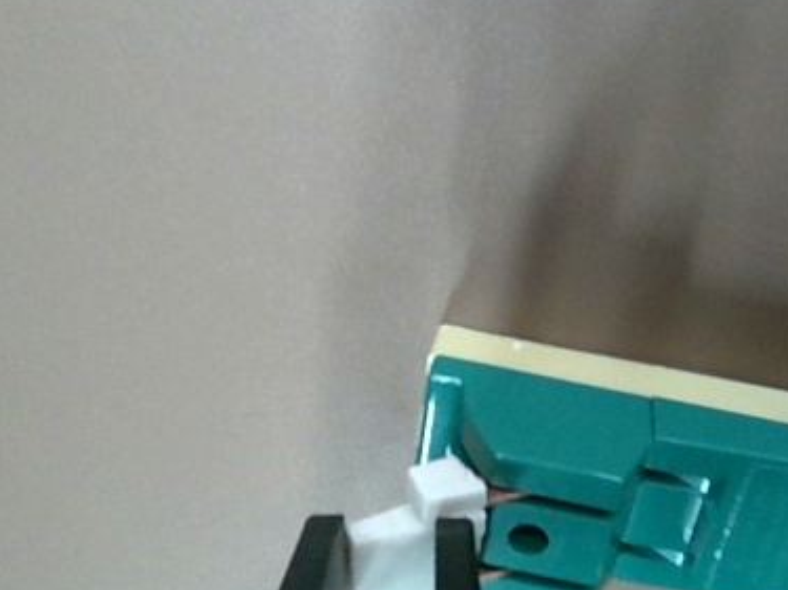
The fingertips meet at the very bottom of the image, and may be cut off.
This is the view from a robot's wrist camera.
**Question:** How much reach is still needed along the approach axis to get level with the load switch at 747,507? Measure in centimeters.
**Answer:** 1.5 cm

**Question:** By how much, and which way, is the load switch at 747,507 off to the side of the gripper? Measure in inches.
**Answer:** right by 3.1 in

